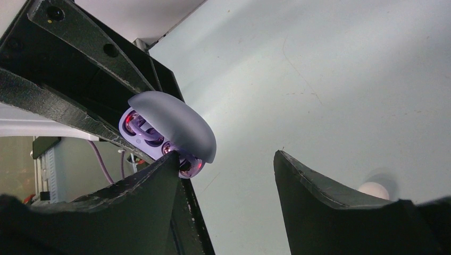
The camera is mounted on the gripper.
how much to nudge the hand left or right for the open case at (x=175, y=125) Probably 2.8 cm left.
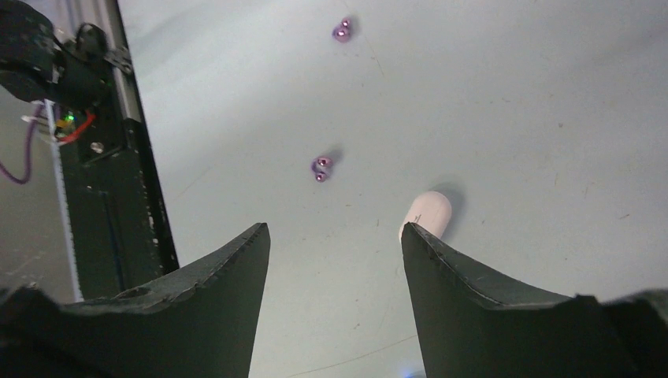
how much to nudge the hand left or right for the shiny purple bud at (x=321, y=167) Probably 1.8 cm left.
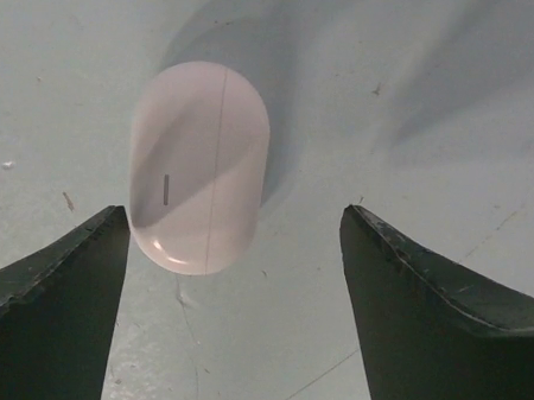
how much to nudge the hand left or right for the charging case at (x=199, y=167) Probably 0.9 cm left.
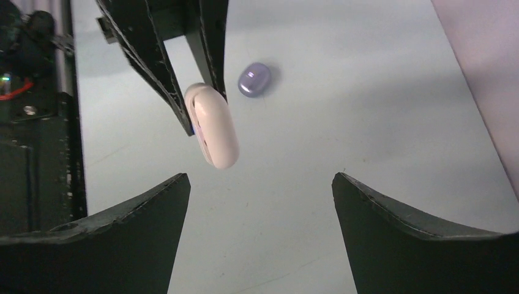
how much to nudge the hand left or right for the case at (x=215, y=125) Probably 3.1 cm left.
